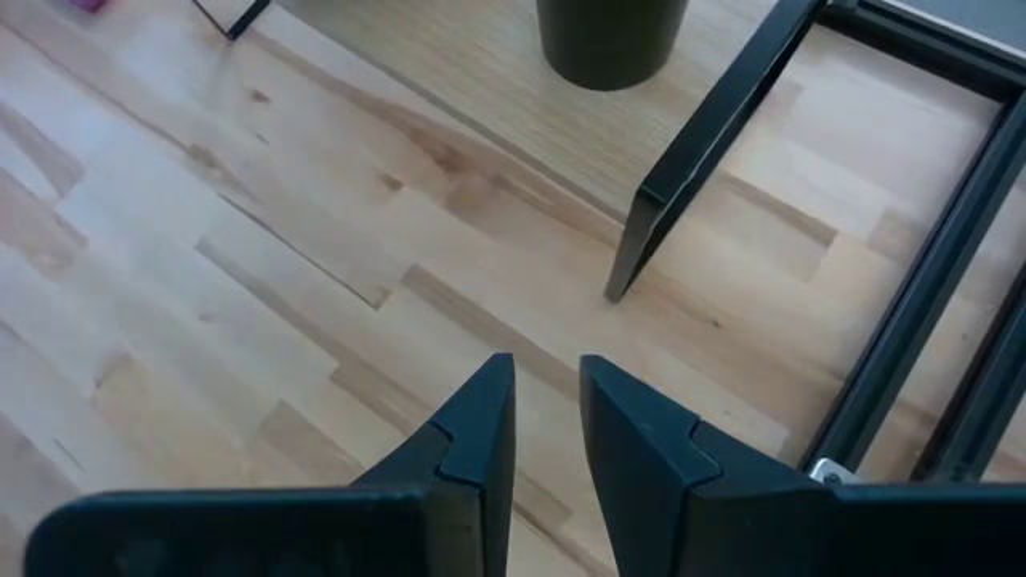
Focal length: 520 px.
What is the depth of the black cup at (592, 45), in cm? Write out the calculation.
Real span ≈ 5.5 cm
Edges: (544, 45), (672, 45)
Span in pixels = 672 - 544 = 128 px
Depth = focal length * real span / span in pixels = 520 * 5.5 / 128 = 22.3 cm
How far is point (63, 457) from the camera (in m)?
0.371
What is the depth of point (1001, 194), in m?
0.327
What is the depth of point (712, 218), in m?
0.363
